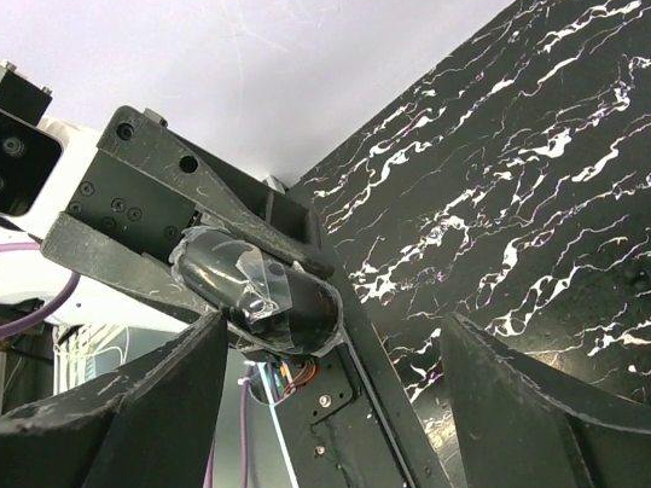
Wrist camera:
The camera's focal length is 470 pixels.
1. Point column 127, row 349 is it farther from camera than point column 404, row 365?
Yep.
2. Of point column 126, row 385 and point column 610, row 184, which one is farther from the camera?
Point column 610, row 184.
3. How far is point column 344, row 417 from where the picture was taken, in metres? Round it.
Approximately 0.53 m.
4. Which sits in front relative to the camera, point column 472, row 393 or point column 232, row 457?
Point column 472, row 393.
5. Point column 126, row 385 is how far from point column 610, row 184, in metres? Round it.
Approximately 0.52 m.
